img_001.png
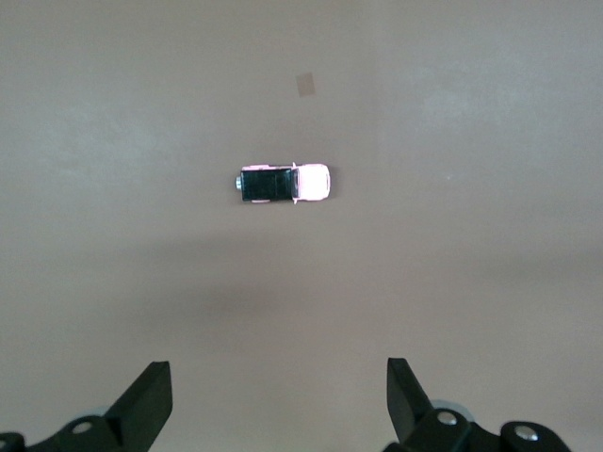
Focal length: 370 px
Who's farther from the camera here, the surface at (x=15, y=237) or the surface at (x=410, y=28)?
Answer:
Given the surface at (x=15, y=237) and the surface at (x=410, y=28), the farther one from the lens is the surface at (x=15, y=237).
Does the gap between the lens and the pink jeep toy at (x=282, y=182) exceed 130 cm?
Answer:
no
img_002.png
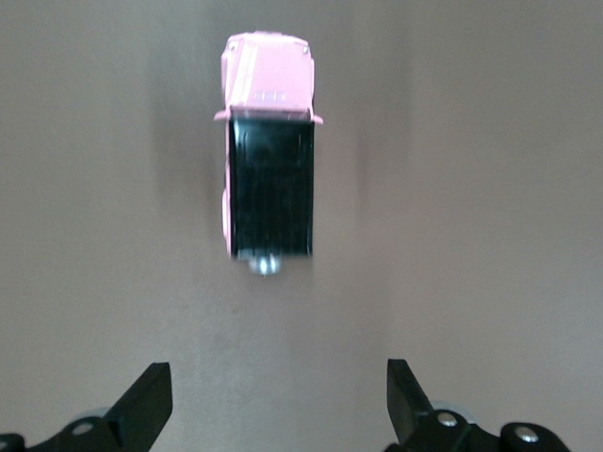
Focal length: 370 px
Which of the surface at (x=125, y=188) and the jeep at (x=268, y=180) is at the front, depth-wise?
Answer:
Weighing the surface at (x=125, y=188) against the jeep at (x=268, y=180) for camera distance, the nearer is the jeep at (x=268, y=180).
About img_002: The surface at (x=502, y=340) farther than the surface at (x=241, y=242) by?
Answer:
From the camera, the surface at (x=502, y=340) is more distant than the surface at (x=241, y=242) by 10 cm.
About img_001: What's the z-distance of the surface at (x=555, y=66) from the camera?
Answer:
The surface at (x=555, y=66) has a depth from the camera of 49 cm.
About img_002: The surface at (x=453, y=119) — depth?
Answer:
The distance from the camera to the surface at (x=453, y=119) is 24 cm.
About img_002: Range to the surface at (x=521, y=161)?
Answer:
The surface at (x=521, y=161) is at a depth of 26 cm.
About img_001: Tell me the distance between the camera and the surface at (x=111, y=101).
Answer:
Relative to the camera, the surface at (x=111, y=101) sits at a depth of 54 cm.
